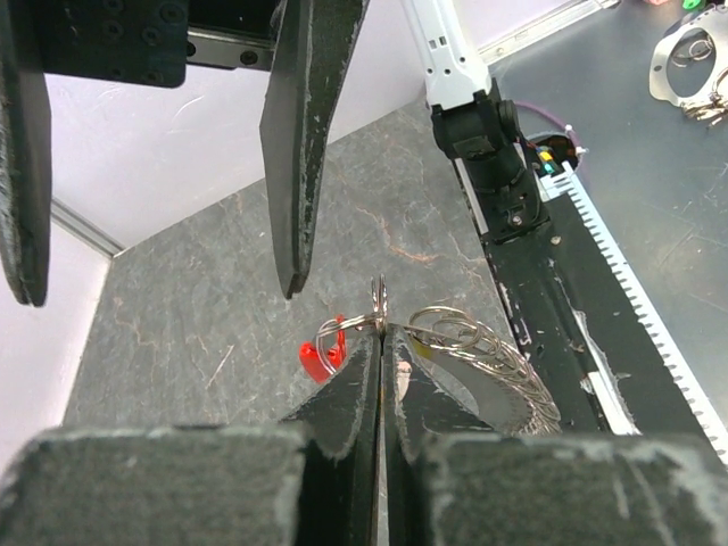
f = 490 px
Along the camera's viewing axis, the point at (613, 122) is 59.0 cm out.
The depth of the point at (346, 425) is 7.8 cm.
Seen from the camera, the point at (282, 63) lies at a depth of 13.6 cm.
Of the point at (41, 115) and the point at (42, 361), the one sitting further away is the point at (42, 361).
The distance separating the point at (613, 122) and the point at (282, 63) is roughly 57.7 cm.
Measured point to point, the point at (346, 425) and the point at (133, 349) are 82.1 cm apart.
The point at (702, 172) has a depth from the camera of 49.7 cm.
